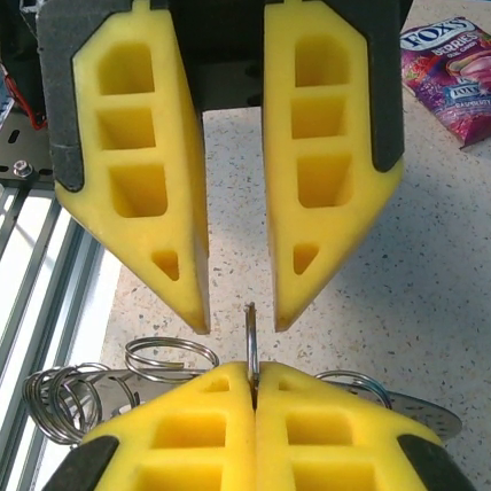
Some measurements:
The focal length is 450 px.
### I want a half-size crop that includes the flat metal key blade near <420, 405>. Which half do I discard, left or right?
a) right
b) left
b

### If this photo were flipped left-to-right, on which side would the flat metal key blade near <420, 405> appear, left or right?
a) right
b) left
b

